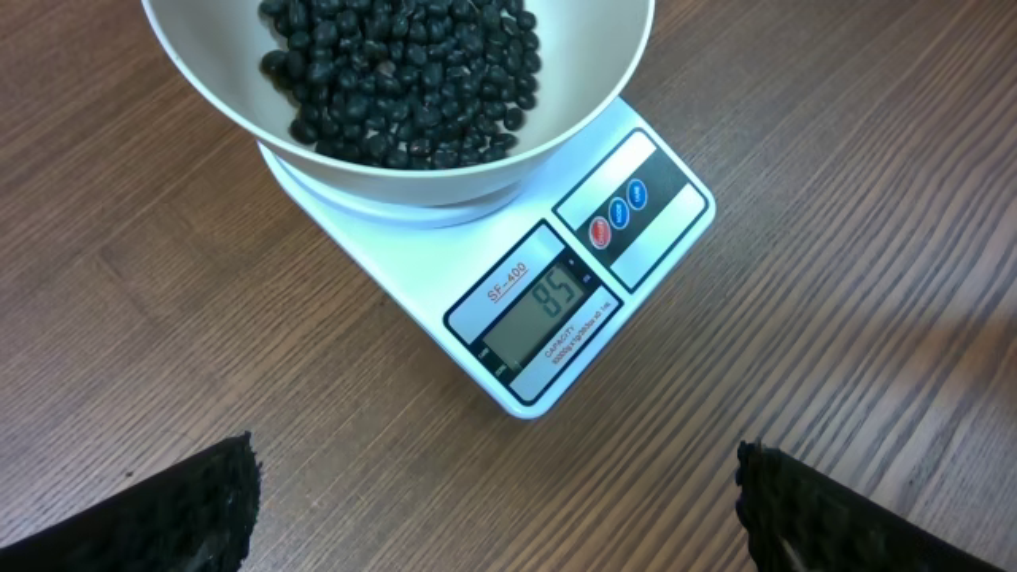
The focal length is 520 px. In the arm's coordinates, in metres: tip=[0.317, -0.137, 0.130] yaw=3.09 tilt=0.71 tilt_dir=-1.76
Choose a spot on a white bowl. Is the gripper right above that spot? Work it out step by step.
White bowl: at (213, 32)
Going straight down, the gripper lands at: (470, 438)
Offset right in the picture ~ -0.099 m
Offset up in the picture ~ 0.141 m
Picture right, in the arm's axes = (cos(yaw), sin(yaw)) = (cos(3.09), sin(3.09)) = (-0.999, 0.052)
Picture up, in the arm's axes = (-sin(yaw), cos(yaw)) = (-0.052, -0.999)
Move = offset right * picture right + offset up * picture up = -0.099 * (-0.999, 0.052) + 0.141 * (-0.052, -0.999) = (0.092, -0.146) m
Target = tip + move = (0.317, -0.137) + (0.092, -0.146) = (0.409, -0.283) m
Distance to move = sqrt(0.092**2 + (-0.146)**2) = 0.173 m
Lined up (within 0.02 m)? 0.173 >= 0.02, so no
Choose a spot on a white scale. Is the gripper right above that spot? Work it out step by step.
White scale: at (520, 270)
Going straight down, the gripper lands at: (470, 438)
Offset right in the picture ~ 0.020 m
Offset up in the picture ~ 0.074 m
Picture right, in the arm's axes = (cos(yaw), sin(yaw)) = (cos(3.09), sin(3.09)) = (-0.999, 0.052)
Picture up, in the arm's axes = (-sin(yaw), cos(yaw)) = (-0.052, -0.999)
Move = offset right * picture right + offset up * picture up = 0.020 * (-0.999, 0.052) + 0.074 * (-0.052, -0.999) = (-0.024, -0.073) m
Target = tip + move = (0.317, -0.137) + (-0.024, -0.073) = (0.293, -0.210) m
Distance to move = sqrt((-0.024)**2 + (-0.073)**2) = 0.077 m
Lined up (within 0.02 m)? 0.077 >= 0.02, so no
